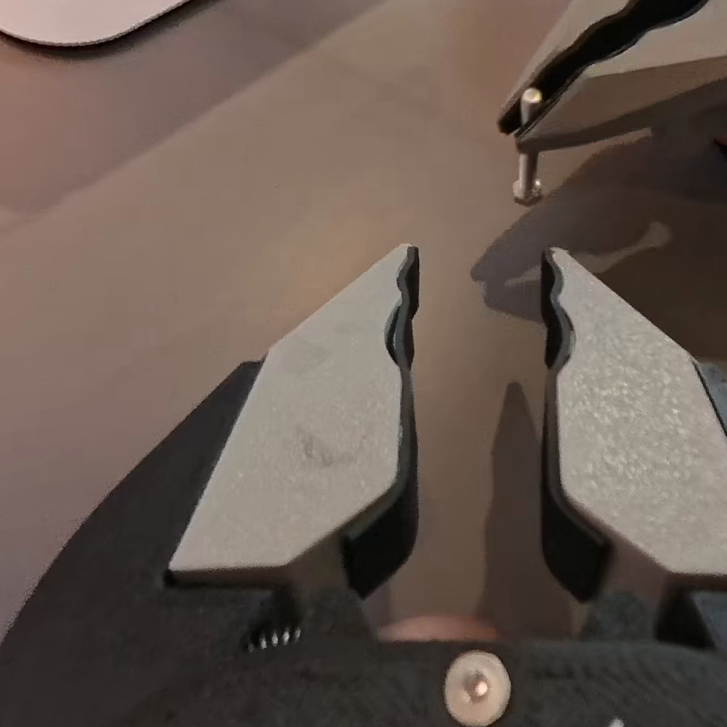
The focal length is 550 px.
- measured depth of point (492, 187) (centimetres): 20.8
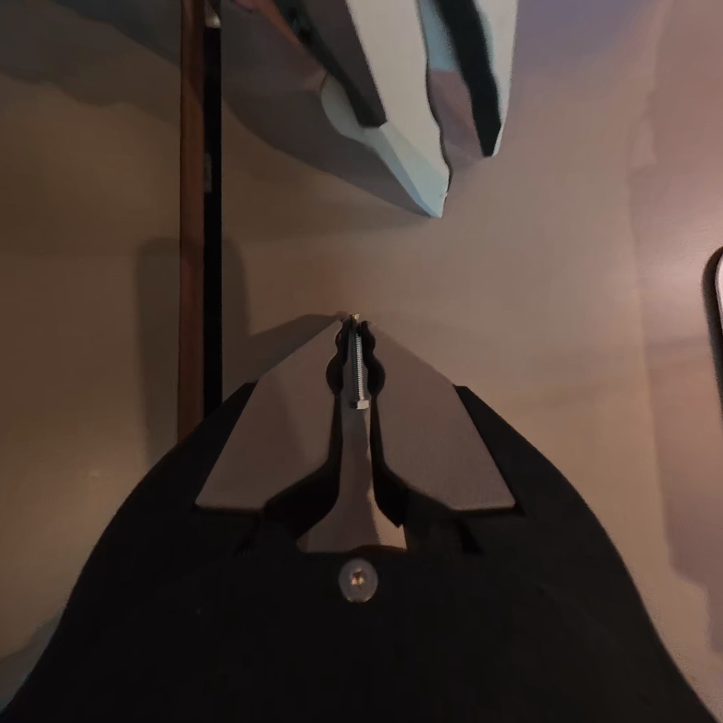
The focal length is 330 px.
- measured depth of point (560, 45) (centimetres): 19.1
